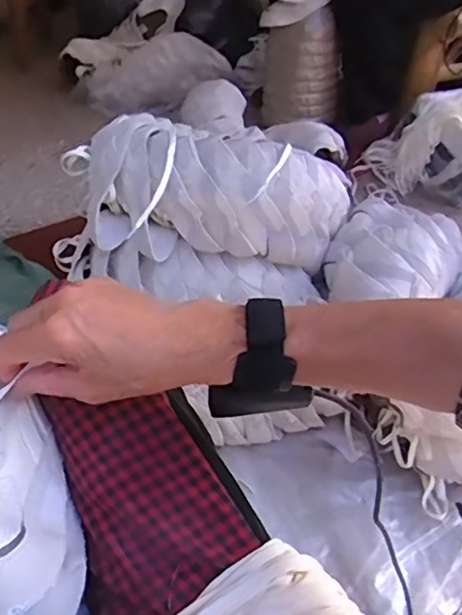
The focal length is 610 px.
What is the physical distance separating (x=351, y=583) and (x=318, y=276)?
44.5 centimetres

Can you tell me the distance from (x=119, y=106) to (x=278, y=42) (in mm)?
446

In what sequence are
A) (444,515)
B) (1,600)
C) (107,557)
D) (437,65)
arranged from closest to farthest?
(1,600), (107,557), (444,515), (437,65)

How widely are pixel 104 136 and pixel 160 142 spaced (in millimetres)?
88

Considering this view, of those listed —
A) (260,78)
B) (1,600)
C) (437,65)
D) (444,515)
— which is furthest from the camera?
(260,78)

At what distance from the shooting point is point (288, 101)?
160.4cm

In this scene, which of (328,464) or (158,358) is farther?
(328,464)

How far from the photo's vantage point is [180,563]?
390mm

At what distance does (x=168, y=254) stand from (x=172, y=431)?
1.455 ft

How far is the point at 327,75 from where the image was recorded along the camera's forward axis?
5.044 ft

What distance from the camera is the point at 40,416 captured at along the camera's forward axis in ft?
1.401

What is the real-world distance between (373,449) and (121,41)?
1386mm

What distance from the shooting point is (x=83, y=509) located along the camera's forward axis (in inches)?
16.45

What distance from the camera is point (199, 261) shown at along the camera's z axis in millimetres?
836

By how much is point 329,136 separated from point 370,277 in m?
0.677

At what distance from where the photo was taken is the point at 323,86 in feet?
5.106

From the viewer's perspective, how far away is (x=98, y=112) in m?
1.627

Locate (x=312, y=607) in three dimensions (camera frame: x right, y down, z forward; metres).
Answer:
(0.052, 0.191, 0.382)

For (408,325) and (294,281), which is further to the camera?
(294,281)

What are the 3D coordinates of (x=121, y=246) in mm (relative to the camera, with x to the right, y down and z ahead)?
(-151, -83, 829)

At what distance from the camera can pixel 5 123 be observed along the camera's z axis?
62.83 inches

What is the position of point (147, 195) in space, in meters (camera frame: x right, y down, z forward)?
(-0.110, -0.146, 0.794)

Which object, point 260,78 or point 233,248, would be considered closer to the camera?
point 233,248
